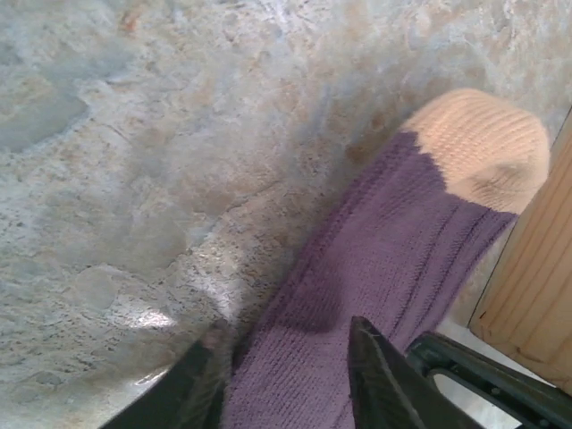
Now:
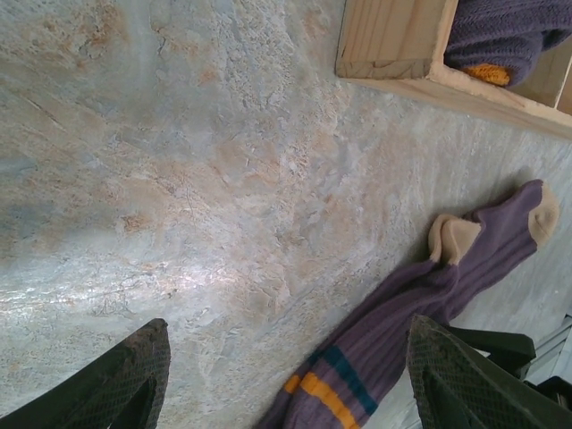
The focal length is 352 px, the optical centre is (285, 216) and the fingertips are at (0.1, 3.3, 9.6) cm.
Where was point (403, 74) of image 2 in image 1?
[553, 381]
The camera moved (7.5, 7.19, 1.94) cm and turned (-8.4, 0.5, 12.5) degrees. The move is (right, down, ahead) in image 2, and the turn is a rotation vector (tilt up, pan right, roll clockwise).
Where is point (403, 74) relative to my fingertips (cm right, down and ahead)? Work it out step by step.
Match in image 1: (553, 381)
Lens distortion: small
With the camera's turn undone = (553, 381) rotated by (8.4, -0.5, -12.5) degrees = (559, 264)
Disparity in y = 264 - 74 = 190 px
Pixels from centre = 264 - 216 = 48 px
Depth = (focal length · move down - pixels from centre · move ahead) / disparity = (352 · 7.19 - 48 · 1.94) / 190 = (2530.88 - 93.12) / 190 = 2437.76 / 190 = 12.8 cm
Right of the camera = (x - centre x) · depth / focal length = (403 - 285) · 12.8 / 352 = 4.3 cm
Down from the camera = (y - centre y) · depth / focal length = (74 - 216) · 12.8 / 352 = -5.2 cm
From the fingertips = (right, down, depth) - fingertips = (4.3, -5.2, 12.8) - (0.1, 3.3, 9.6) = (4.2, -8.5, 3.2) cm
Between the fingers? no
